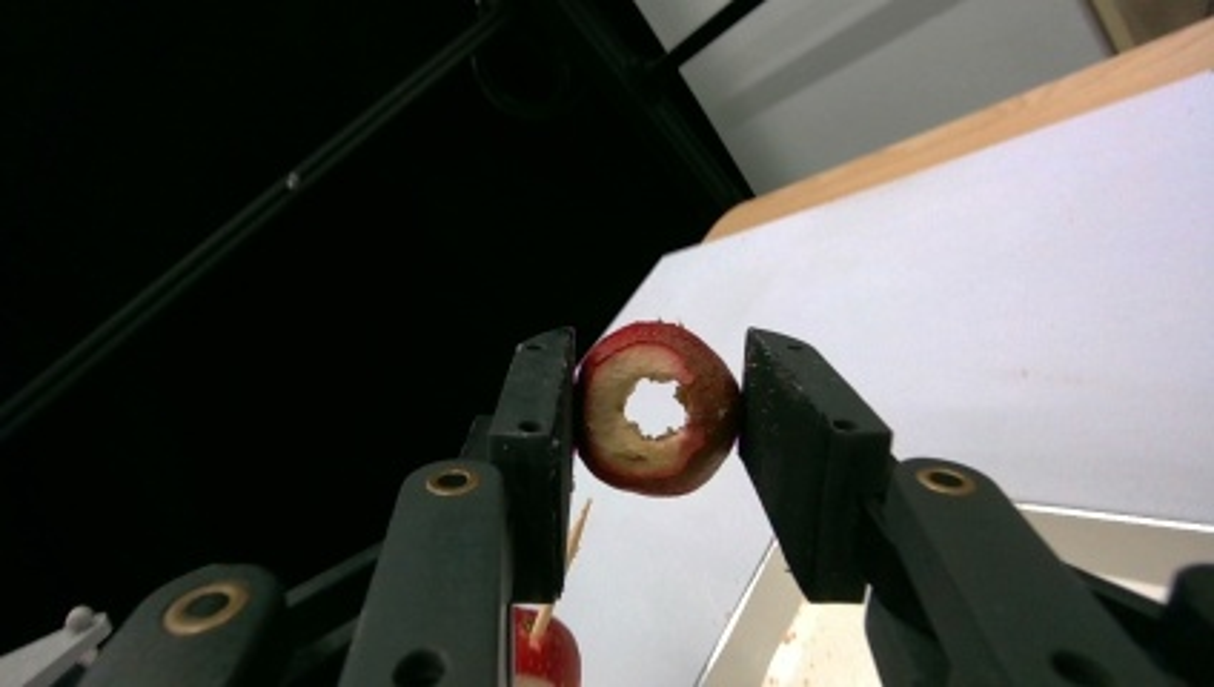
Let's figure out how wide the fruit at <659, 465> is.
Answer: 2.3 centimetres.
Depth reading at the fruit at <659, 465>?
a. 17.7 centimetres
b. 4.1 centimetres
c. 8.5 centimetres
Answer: c
